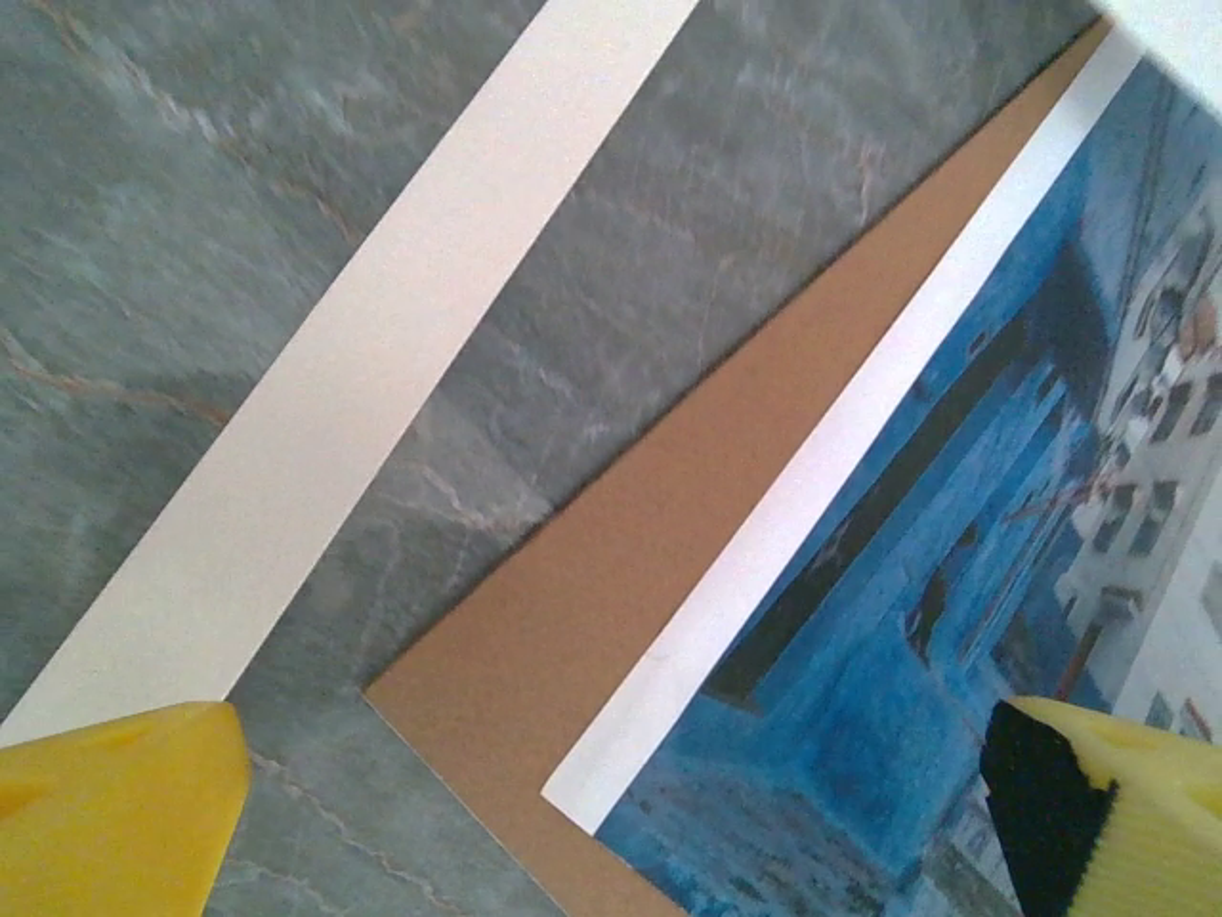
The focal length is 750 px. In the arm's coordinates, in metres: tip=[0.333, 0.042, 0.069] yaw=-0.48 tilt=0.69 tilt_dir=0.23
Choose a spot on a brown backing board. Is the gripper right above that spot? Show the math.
Brown backing board: at (575, 631)
Where the gripper would land: (452, 638)
Error right in the picture ≈ 0.026 m
Error up in the picture ≈ -0.002 m
Picture right, in the arm's axes = (cos(yaw), sin(yaw)) = (cos(-0.48), sin(-0.48)) = (0.887, -0.462)
Picture up, in the arm's axes = (-sin(yaw), cos(yaw)) = (0.462, 0.887)
Move = error right · picture right + error up · picture up = 0.026 · (0.887, -0.462) + (-0.002) · (0.462, 0.887) = (0.022, -0.014) m
Goal = tip + move = (0.333, 0.042) + (0.022, -0.014) = (0.355, 0.028) m
Distance to move = √(0.022² + (-0.014)²) = 0.026 m
Lined up (within 0.02 m)? 0.026 ≥ 0.02, so no
